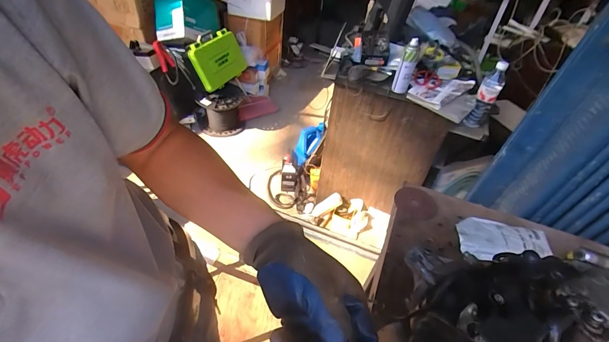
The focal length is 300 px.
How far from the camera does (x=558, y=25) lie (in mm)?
1715

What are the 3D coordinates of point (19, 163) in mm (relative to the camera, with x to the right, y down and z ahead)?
(-191, -5, 203)

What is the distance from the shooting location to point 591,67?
0.641m

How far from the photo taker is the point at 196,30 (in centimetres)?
185.8

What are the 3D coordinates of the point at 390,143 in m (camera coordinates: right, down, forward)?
(0.333, -0.107, 1.172)

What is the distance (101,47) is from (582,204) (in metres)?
0.949

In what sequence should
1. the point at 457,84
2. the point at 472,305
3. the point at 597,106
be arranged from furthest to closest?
the point at 457,84 > the point at 597,106 > the point at 472,305

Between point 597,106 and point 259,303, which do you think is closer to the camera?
point 597,106

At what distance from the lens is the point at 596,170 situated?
0.643 m

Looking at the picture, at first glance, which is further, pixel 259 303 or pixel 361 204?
pixel 361 204

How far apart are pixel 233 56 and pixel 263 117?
428 millimetres

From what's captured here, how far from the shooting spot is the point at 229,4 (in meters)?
1.970

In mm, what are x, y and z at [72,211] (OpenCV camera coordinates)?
(-186, 33, 243)

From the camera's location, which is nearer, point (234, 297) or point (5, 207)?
point (5, 207)

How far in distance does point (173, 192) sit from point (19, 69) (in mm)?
184

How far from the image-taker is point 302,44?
2762 mm

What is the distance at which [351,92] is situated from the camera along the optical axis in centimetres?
106.7

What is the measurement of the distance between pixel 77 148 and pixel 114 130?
0.178ft

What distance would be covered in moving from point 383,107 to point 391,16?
0.350m

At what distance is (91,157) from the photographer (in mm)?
249

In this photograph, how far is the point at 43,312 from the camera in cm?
23.1

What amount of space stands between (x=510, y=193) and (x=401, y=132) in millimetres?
406

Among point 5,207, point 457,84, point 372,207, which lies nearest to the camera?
point 5,207
